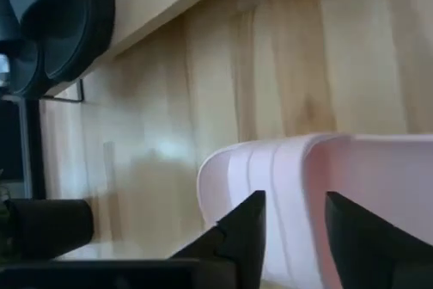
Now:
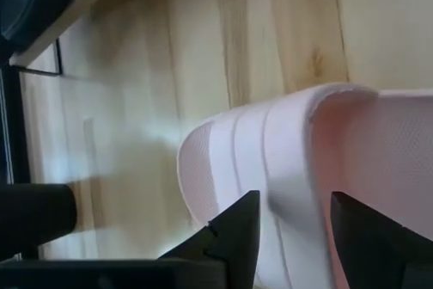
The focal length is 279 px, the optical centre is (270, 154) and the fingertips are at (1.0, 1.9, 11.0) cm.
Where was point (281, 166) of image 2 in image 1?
[285, 192]
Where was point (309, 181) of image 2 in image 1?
[306, 205]
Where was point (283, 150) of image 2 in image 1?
[287, 179]
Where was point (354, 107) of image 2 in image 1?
[338, 147]
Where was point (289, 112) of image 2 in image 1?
[291, 151]
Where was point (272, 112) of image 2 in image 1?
[279, 149]
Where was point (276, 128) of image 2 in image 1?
[282, 162]
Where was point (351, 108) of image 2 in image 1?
[336, 148]
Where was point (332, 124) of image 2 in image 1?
[322, 159]
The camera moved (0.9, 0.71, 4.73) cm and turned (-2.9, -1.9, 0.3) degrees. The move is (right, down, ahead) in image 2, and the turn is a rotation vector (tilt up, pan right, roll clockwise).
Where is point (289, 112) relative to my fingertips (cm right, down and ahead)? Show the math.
Same point in image 1: (291, 151)
Lens distortion: small
Without the rotation = (291, 151) rotated by (2.9, 1.9, -0.3) degrees = (300, 137)
Disparity in y = 137 − 112 = 25 px
Pixels from centre = 137 − 154 = -17 px
Depth = (focal length × move down − pixels from centre × move ahead) ÷ disparity = (279 × 0.71 − (-17) × 4.73) ÷ 25 = (198.09 − (-80.41)) ÷ 25 = 278.5 ÷ 25 = 11.1 cm
Right of the camera = (x − centre x) × depth ÷ focal length = (289 − 270) × 11.1 ÷ 279 = 0.8 cm
Down from the camera = (y − centre y) × depth ÷ focal length = (112 − 154) × 11.1 ÷ 279 = -1.7 cm
From the fingertips = (right, down, depth) − fingertips = (0.8, -1.7, 11.1) − (1.0, 1.9, 11.0) = (-0.2, -3.6, 0.1) cm
If I closed now, would that point be between the fingertips? no
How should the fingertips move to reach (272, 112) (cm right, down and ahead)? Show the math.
Same point in image 1: (279, 149)
Lens distortion: small
Without the rotation = (279, 149) rotated by (2.9, 1.9, -0.3) degrees = (288, 135)
Disparity in y = 135 − 112 = 23 px
Pixels from centre = 135 − 154 = -19 px
Depth = (focal length × move down − pixels from centre × move ahead) ÷ disparity = (279 × 0.71 − (-19) × 4.73) ÷ 23 = (198.09 − (-89.87)) ÷ 23 = 287.96 ÷ 23 = 12.5 cm
Right of the camera = (x − centre x) × depth ÷ focal length = (272 − 270) × 12.5 ÷ 279 = 0.1 cm
Down from the camera = (y − centre y) × depth ÷ focal length = (112 − 154) × 12.5 ÷ 279 = -1.9 cm
From the fingertips = (right, down, depth) − fingertips = (0.1, -1.9, 12.5) − (1.0, 1.9, 11.0) = (-0.9, -3.8, 1.5) cm
If I closed now, would that point be between the fingertips? no
